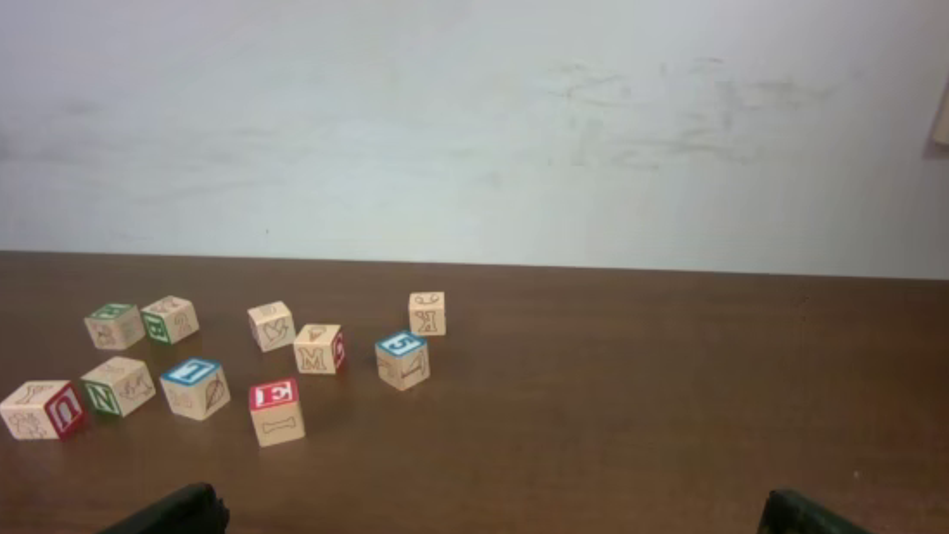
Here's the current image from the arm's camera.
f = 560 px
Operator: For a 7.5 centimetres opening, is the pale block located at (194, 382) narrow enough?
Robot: yes
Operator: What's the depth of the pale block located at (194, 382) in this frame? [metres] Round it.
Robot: roughly 0.39 metres
